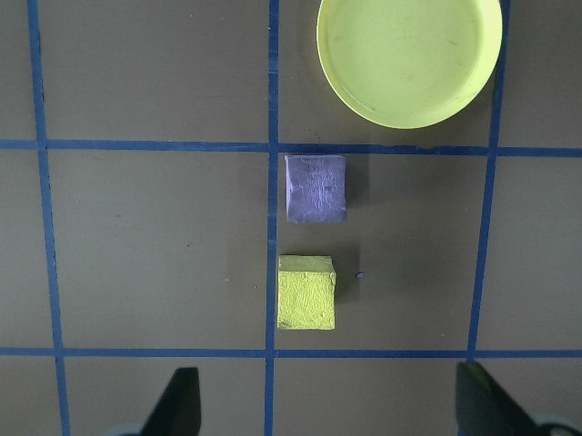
If the yellow block at 306,276 were picked up and set down at the plate at 406,63, it would have traveled across the image to the right.
Along the image's vertical axis, the purple block at 316,177 is displaced from the yellow block at 306,276 in this direction: up.
The plate at 406,63 is placed, relative to the purple block at 316,177, to the right in this shot.
